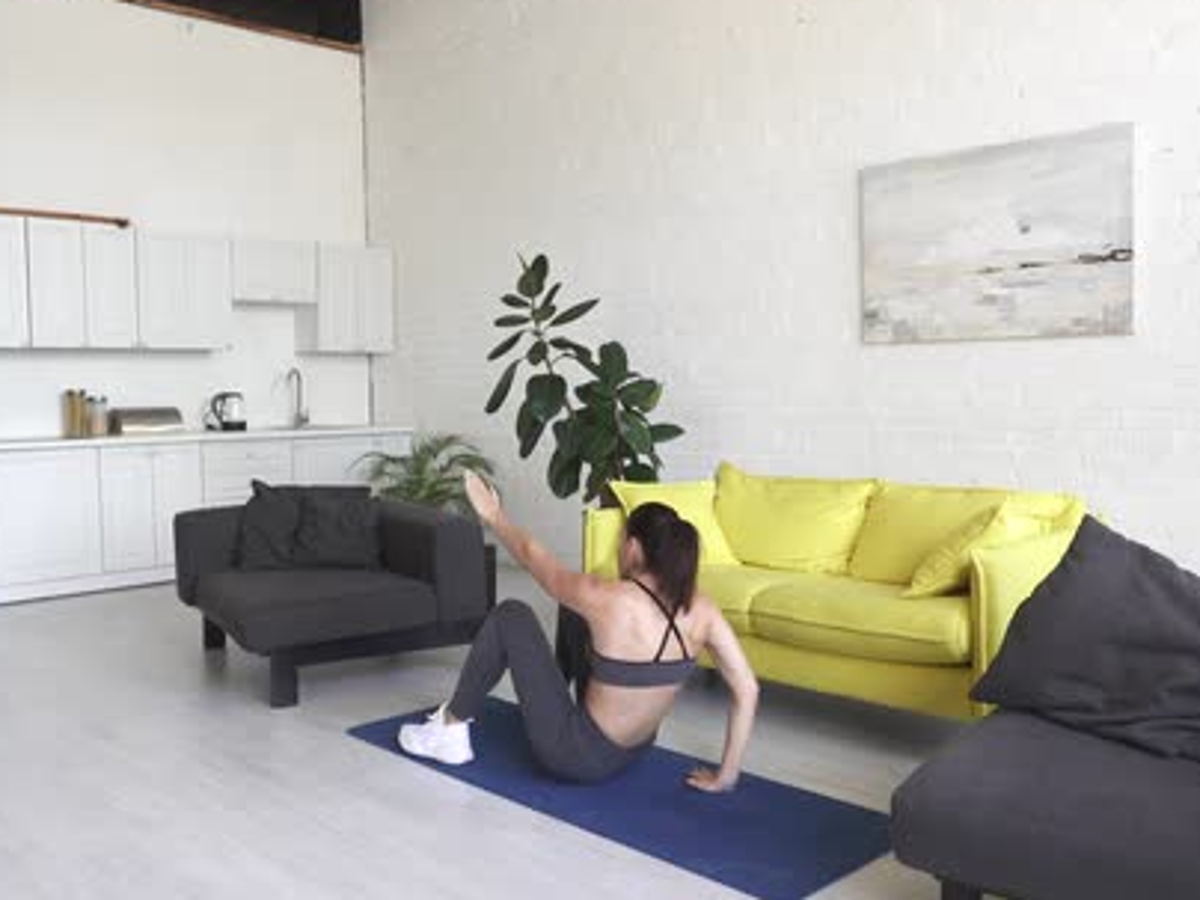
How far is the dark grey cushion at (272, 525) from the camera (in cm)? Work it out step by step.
Opposite edges: (261, 480), (251, 570)
Physical size: about 38.5 cm
Apparent size = sqrt((261 - 251)^2 + (570 - 480)^2) = 91 px
Focal length: about 1140 px
Distance = focal length * physical size / apparent size = 1140 * 38.5 / 91 = 482.3 cm
